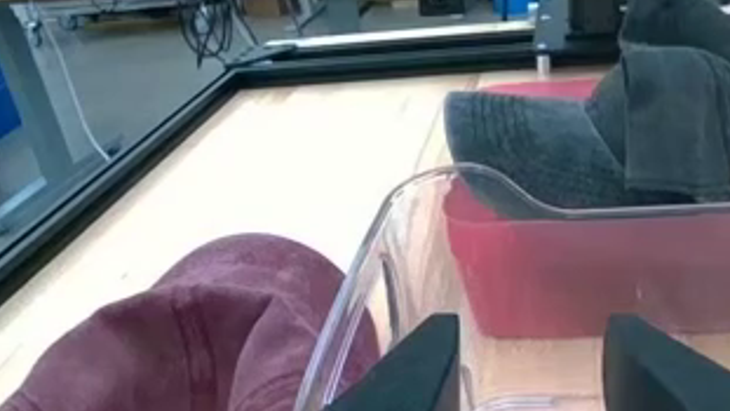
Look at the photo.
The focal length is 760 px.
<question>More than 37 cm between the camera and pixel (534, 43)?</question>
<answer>Yes</answer>
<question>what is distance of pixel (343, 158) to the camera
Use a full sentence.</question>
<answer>Along the camera's viewing axis, pixel (343, 158) is 60.0 cm out.</answer>
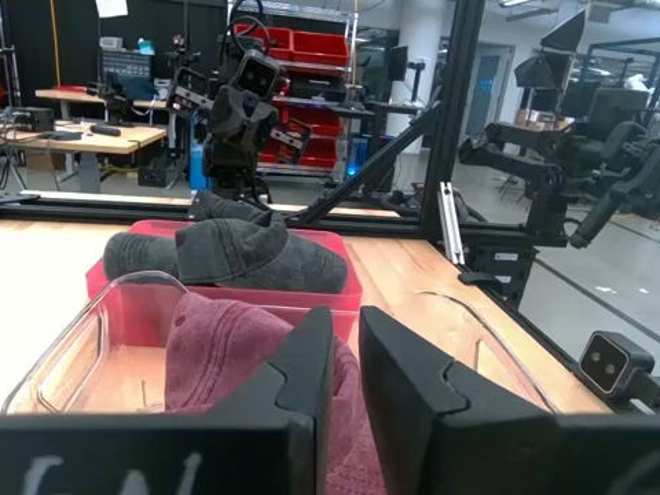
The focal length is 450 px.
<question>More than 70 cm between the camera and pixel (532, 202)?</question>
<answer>Yes</answer>
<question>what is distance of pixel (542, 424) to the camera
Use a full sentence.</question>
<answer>Along the camera's viewing axis, pixel (542, 424) is 3.7 cm out.</answer>
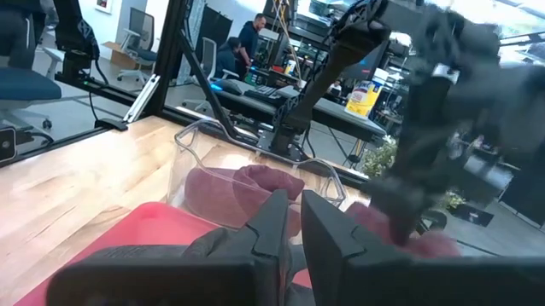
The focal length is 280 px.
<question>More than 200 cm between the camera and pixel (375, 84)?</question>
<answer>No</answer>
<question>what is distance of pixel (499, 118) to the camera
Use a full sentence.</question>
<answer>Along the camera's viewing axis, pixel (499, 118) is 24.2 cm out.</answer>
